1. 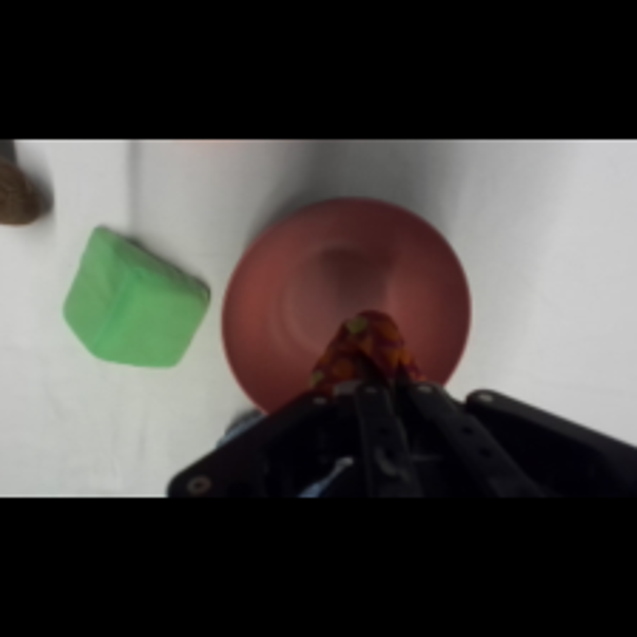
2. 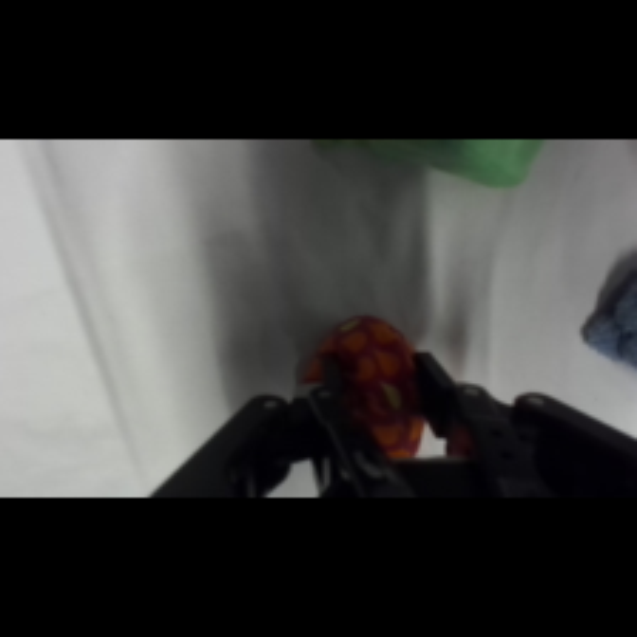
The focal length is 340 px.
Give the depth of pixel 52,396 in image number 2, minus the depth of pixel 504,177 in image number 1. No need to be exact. -9 cm
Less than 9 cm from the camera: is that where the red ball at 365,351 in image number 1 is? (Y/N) N
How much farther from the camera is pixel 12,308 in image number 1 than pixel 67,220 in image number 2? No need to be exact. 12 cm
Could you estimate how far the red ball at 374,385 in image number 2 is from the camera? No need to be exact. 14 cm
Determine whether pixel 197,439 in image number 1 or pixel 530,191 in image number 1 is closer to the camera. Pixel 530,191 in image number 1
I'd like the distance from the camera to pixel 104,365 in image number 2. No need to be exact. 18 cm
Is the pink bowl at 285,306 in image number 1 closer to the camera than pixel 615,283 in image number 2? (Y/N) N
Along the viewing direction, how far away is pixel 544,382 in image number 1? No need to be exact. 33 cm
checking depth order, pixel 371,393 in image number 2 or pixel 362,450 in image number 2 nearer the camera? Pixel 362,450 in image number 2
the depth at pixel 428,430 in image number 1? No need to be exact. 10 cm
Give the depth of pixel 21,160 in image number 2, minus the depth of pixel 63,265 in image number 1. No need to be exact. -12 cm
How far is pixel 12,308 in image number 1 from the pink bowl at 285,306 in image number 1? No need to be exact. 22 cm
